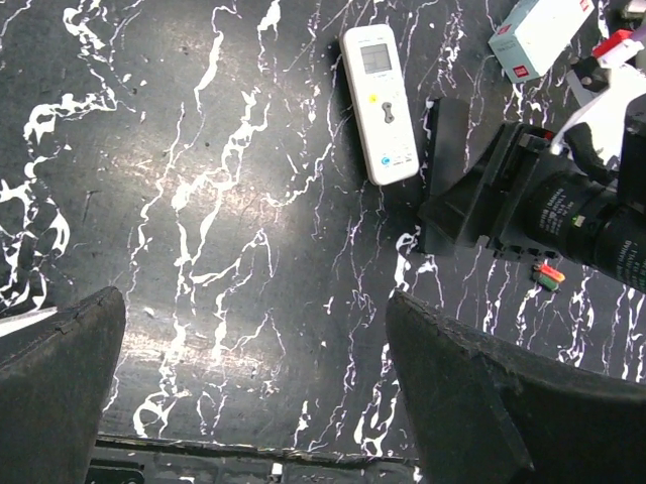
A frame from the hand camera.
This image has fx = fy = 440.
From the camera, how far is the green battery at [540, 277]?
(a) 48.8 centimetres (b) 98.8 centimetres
a
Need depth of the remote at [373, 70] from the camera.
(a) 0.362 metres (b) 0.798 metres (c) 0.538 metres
a
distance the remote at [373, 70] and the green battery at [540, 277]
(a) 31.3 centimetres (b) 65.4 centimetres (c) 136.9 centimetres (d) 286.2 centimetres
a
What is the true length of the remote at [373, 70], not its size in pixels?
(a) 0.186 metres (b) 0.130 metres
b
